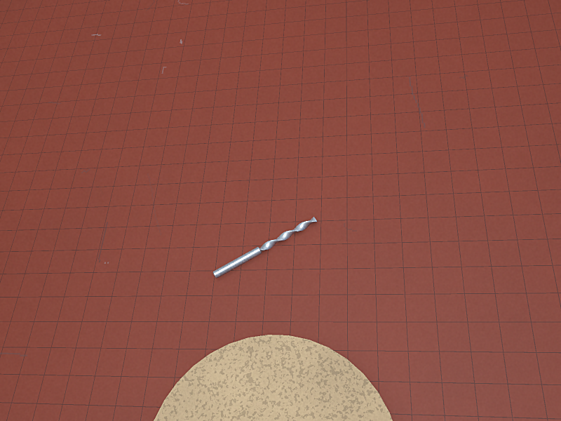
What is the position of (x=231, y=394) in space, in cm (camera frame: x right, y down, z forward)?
(-1.9, 7.3, 21.8)

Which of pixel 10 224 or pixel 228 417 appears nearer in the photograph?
pixel 228 417

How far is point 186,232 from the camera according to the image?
263mm

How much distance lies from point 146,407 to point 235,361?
41mm

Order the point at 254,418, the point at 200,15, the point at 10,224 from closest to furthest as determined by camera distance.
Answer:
the point at 254,418 → the point at 10,224 → the point at 200,15

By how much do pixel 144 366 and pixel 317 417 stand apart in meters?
0.08

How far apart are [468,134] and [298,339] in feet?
0.41

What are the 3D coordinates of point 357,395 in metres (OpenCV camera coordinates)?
(0.029, 0.070, 0.210)

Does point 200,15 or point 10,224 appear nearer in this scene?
point 10,224

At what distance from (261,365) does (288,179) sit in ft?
0.30

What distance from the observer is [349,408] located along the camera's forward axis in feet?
0.68

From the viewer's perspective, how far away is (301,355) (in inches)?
8.71

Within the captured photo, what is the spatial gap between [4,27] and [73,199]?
0.518 ft

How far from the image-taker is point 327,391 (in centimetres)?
21.3

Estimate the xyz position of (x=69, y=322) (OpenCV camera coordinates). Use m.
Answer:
(-0.095, 0.051, 0.250)

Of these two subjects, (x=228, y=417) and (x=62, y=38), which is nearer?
(x=228, y=417)

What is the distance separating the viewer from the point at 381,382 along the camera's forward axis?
21.5cm

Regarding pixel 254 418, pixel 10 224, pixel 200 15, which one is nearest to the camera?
pixel 254 418

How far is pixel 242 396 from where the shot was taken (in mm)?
217

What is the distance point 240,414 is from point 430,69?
0.629 ft

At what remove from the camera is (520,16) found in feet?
0.96

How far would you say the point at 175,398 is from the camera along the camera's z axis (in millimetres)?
221

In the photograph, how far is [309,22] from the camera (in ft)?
1.04
